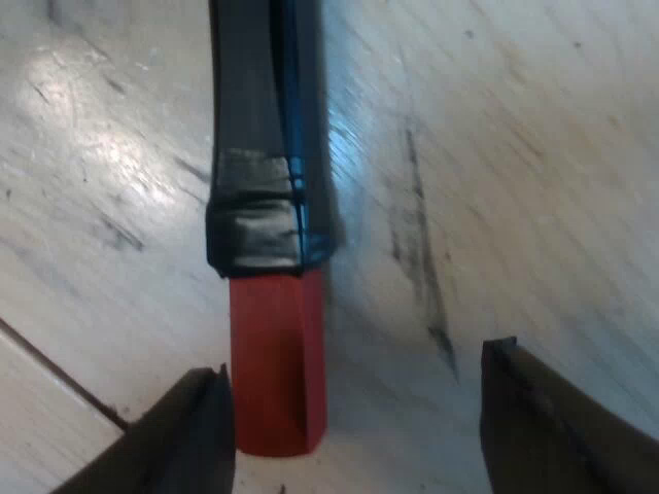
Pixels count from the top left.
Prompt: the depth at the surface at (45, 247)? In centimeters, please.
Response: Depth: 17 cm.

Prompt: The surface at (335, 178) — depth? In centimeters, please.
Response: About 16 cm from the camera.

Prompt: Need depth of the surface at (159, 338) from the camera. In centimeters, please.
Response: The surface at (159, 338) sits about 18 cm away.

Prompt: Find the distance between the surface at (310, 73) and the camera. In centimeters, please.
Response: It's about 15 cm away.

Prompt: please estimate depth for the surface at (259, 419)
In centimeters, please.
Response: It's roughly 15 cm from the lens.

